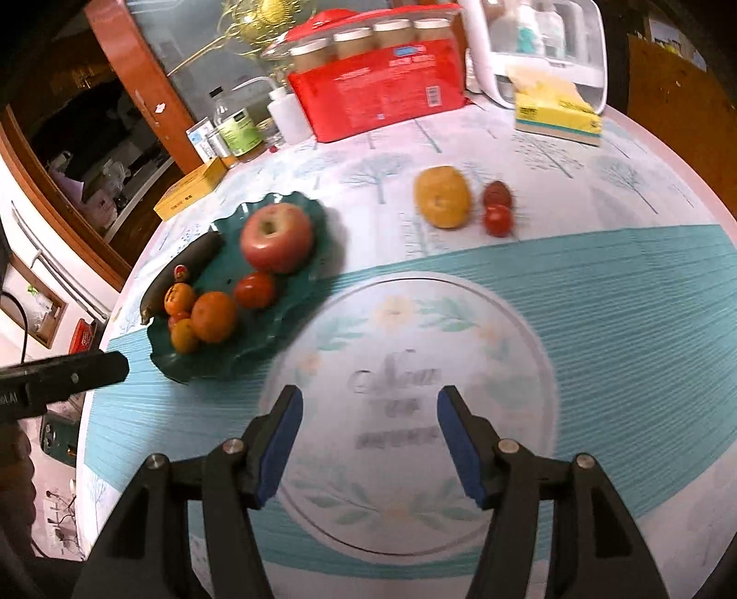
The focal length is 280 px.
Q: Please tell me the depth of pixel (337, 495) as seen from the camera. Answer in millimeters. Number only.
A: 148
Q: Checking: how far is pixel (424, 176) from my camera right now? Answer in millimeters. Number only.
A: 209
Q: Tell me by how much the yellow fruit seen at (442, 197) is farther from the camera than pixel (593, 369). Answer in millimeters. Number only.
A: 66
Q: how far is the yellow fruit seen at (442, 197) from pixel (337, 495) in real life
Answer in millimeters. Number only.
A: 226
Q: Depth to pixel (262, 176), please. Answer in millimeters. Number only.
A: 431
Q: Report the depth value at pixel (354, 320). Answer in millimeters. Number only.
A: 212
